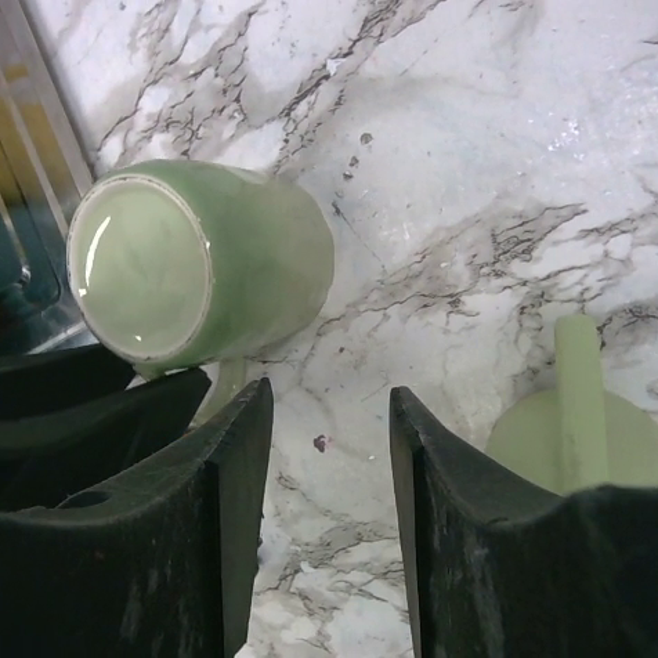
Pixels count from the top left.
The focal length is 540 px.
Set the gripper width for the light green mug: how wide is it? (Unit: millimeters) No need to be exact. 77 mm wide.
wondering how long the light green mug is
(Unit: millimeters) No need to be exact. My estimate is 114 mm.
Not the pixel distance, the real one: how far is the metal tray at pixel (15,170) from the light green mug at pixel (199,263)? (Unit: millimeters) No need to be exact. Around 232 mm, point to point.
